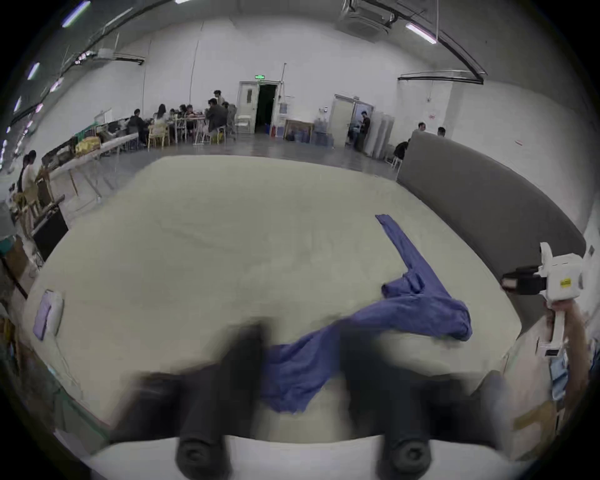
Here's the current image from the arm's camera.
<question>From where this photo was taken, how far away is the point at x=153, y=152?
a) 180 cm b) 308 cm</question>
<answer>b)</answer>
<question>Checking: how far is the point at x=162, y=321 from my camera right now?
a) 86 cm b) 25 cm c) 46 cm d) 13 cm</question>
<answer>b)</answer>
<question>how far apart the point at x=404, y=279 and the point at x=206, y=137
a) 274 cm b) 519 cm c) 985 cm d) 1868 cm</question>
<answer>b)</answer>
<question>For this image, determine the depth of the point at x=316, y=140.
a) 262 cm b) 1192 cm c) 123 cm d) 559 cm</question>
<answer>d)</answer>
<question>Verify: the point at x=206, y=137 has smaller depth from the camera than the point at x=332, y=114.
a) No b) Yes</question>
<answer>b)</answer>
